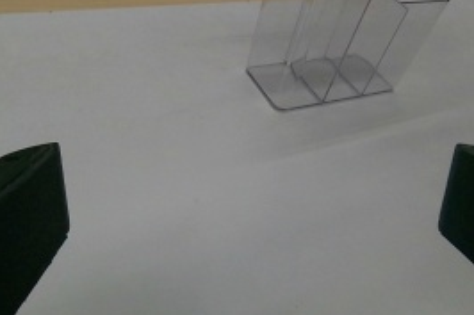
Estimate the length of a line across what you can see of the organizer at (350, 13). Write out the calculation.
Actual span ≈ 13.4 cm
Edges: (258, 25), (431, 29)
Span in pixels = √((431 − 258)² + (29 − 25)²) = 173 px
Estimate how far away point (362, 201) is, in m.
0.250
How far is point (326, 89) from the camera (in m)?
0.304
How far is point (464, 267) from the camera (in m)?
0.227
